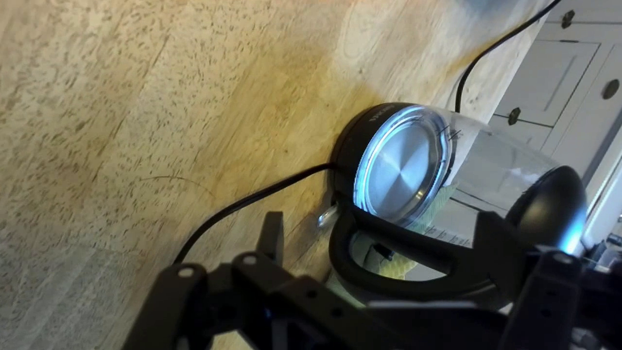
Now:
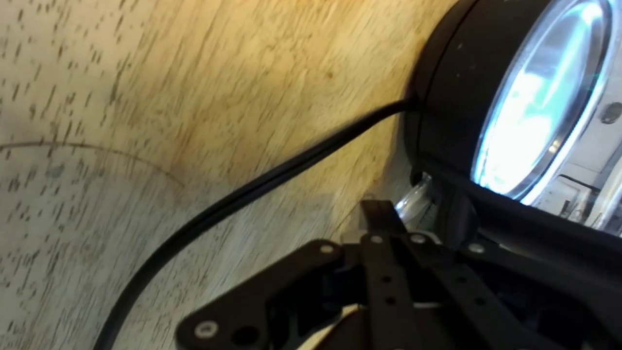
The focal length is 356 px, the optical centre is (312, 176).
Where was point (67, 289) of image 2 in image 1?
[163, 239]
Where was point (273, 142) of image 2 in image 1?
[257, 181]
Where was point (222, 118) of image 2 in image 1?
[235, 169]
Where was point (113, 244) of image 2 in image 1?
[184, 221]
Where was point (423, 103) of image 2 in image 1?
[335, 165]
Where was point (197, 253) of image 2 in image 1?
[217, 232]
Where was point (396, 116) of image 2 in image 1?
[325, 171]
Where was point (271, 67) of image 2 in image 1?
[257, 148]
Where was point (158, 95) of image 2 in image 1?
[210, 159]
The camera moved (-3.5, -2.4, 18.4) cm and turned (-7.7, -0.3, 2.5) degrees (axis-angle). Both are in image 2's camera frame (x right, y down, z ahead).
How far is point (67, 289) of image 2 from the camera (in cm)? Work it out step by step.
Match in image 1: (163, 239)
Lens distortion: small
Without the rotation = (163, 239) rotated by (7.7, 0.3, -2.5) degrees = (169, 197)
Shift in x = 169 − 67 = 102 px
Pixels from centre = 169 − 312 = -143 px
Depth = (focal length × move right − pixels from centre × move ahead) / shift = (356 × (-3.5) − (-143) × 18.4) / 102 = (-1246 − (-2631.2)) / 102 = 1385.2 / 102 = 13.6 cm
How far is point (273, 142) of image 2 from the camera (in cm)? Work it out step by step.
Match in image 1: (257, 181)
Lens distortion: small
Without the rotation = (257, 181) rotated by (7.7, 0.3, -2.5) degrees = (258, 135)
Shift in x = 258 − 273 = -15 px
Pixels from centre = 258 − 312 = -54 px
Depth = (focal length × move right − pixels from centre × move ahead) / shift = (356 × (-3.5) − (-54) × 18.4) / (-15) = (-1246 − (-993.6)) / (-15) = -252.4 / (-15) = 16.8 cm
